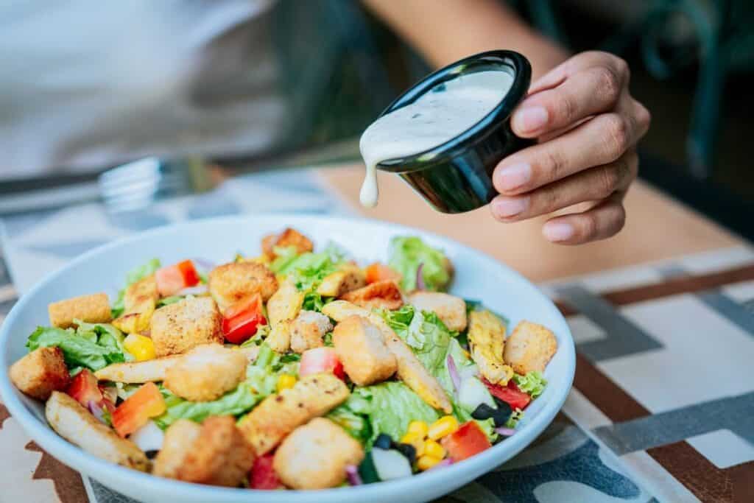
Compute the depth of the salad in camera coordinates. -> 475 millimetres
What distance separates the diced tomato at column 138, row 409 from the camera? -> 456 millimetres
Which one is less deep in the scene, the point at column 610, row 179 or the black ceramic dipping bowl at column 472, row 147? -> the black ceramic dipping bowl at column 472, row 147
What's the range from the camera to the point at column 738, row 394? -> 562 millimetres
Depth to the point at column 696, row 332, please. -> 618 millimetres
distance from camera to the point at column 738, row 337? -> 615 millimetres
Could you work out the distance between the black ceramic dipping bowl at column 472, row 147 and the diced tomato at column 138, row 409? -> 175 millimetres
